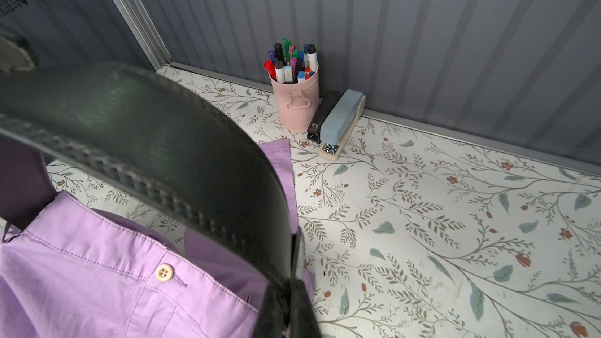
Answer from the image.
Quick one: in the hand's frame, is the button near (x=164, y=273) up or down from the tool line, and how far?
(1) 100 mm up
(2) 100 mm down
2
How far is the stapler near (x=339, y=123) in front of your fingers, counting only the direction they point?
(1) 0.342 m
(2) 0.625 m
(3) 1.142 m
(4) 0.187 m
1
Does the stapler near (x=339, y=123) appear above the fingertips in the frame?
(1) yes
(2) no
1
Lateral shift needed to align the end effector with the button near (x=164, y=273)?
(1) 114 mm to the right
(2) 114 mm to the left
2
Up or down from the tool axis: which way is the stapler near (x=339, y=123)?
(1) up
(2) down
2
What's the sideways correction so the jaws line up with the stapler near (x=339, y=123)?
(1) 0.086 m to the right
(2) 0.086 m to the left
1
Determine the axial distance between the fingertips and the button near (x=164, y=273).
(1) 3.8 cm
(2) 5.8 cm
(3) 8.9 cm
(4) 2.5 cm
3
